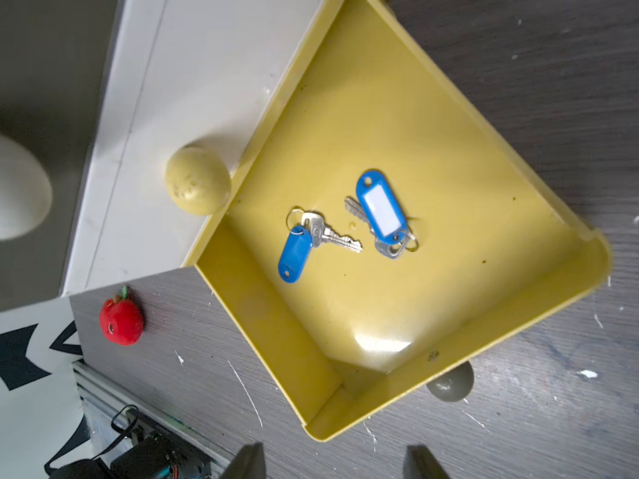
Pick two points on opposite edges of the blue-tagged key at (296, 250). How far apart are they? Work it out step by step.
True size ≈ 4.9 cm
Edge pixels: (284, 281), (305, 228)
Apparent size = √((305 - 284)² + (281 - 228)²) = 57 px
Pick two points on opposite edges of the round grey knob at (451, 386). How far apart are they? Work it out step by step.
True size ≈ 2.5 cm
Edge pixels: (435, 396), (473, 374)
Apparent size = √((473 - 435)² + (396 - 374)²) = 44 px
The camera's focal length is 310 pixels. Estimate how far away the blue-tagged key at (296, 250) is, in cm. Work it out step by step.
Distance from the camera = focal length · true size / apparent size = 310 · 4.9 / 57 = 26.6 cm
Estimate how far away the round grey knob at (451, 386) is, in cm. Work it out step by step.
Distance from the camera = focal length · true size / apparent size = 310 · 2.5 / 44 = 17.6 cm
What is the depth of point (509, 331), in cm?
14.0
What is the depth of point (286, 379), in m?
0.23
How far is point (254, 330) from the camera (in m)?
0.23
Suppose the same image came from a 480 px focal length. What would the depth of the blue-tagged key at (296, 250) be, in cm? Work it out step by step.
Distance from the camera = focal length · true size / apparent size = 480 · 4.9 / 57 = 41.3 cm
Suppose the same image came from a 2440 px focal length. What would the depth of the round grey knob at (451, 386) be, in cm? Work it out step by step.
Distance from the camera = focal length · true size / apparent size = 2440 · 2.5 / 44 = 138.6 cm
